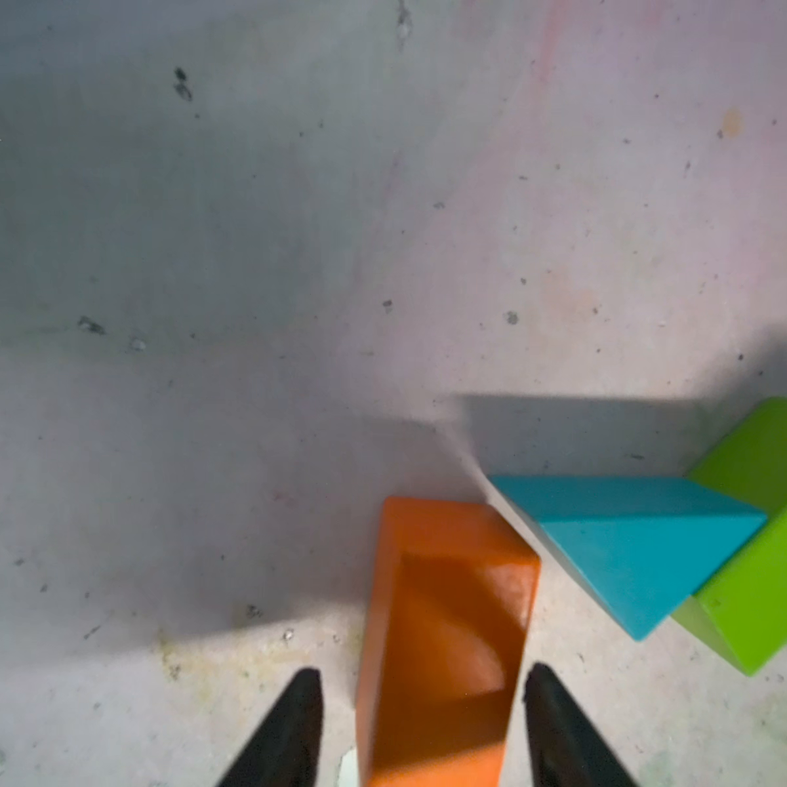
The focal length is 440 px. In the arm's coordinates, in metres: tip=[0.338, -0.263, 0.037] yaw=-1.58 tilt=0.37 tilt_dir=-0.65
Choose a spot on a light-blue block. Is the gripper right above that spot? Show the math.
Light-blue block: pixel (643, 536)
Spot straight below the gripper: (425, 663)
Gap right in the picture ≈ 0.045 m
Gap up in the picture ≈ 0.026 m
Picture right, in the arm's axes = (cos(yaw), sin(yaw)) = (cos(-1.58), sin(-1.58)) = (-0.009, -1.000)
Picture up, in the arm's axes = (-sin(yaw), cos(yaw)) = (1.000, -0.009)
Move = gap right * picture right + gap up * picture up = 0.045 * (-0.009, -1.000) + 0.026 * (1.000, -0.009) = (0.026, -0.045) m
Target = tip + move = (0.338, -0.263) + (0.026, -0.045) = (0.364, -0.308) m
Length of the move = sqrt(0.026^2 + (-0.045)^2) = 0.052 m
Lined up (within 0.02 m)? 0.052 >= 0.02, so no
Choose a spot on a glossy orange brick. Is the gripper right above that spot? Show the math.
Glossy orange brick: pixel (455, 564)
Spot straight below the gripper: (425, 663)
Gap right in the picture ≈ 0.004 m
Gap up in the picture ≈ 0.026 m
Picture right, in the arm's axes = (cos(yaw), sin(yaw)) = (cos(-1.58), sin(-1.58)) = (-0.009, -1.000)
Picture up, in the arm's axes = (-sin(yaw), cos(yaw)) = (1.000, -0.009)
Move = gap right * picture right + gap up * picture up = 0.004 * (-0.009, -1.000) + 0.026 * (1.000, -0.009) = (0.026, -0.004) m
Target = tip + move = (0.338, -0.263) + (0.026, -0.004) = (0.364, -0.267) m
Length of the move = sqrt(0.026^2 + (-0.004)^2) = 0.026 m
Lined up (within 0.02 m)? 0.026 >= 0.02, so no
